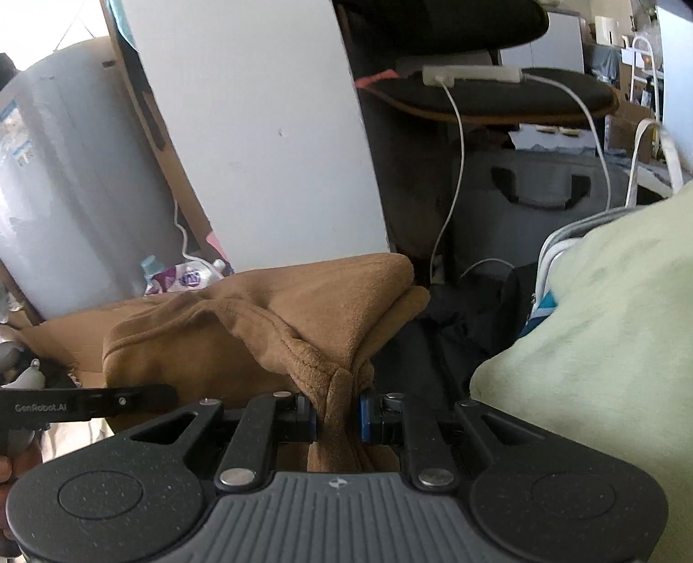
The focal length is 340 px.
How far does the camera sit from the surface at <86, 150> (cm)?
53.7 centimeters
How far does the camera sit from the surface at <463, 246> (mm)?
642 millimeters
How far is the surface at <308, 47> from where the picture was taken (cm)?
30.3 centimeters
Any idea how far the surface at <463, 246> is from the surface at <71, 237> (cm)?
81.7 centimeters
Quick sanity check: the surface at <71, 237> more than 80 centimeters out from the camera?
No
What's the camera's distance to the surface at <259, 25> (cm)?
27.6 centimeters
